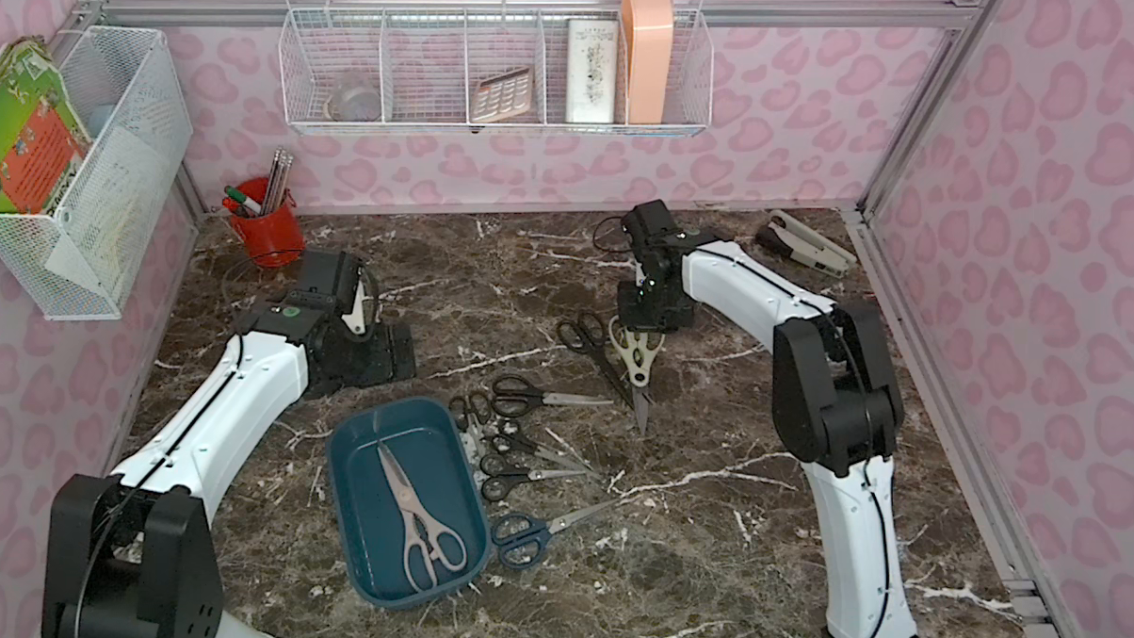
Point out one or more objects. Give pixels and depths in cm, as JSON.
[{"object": "black scissors", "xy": [588, 334], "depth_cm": 106.1}, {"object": "pink handled scissors", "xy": [430, 547], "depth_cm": 85.4}, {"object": "black white stapler", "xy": [793, 237], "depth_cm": 116.0}, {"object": "small pink calculator", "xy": [507, 94], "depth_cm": 96.4}, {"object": "white card in basket", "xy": [592, 41], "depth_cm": 93.3}, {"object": "red pen cup", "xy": [279, 240], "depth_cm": 116.6}]
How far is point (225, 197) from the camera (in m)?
1.087
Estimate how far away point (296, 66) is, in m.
1.025
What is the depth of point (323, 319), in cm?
64.0
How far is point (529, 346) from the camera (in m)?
1.059
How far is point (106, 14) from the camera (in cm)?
95.0
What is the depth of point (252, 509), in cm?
90.3
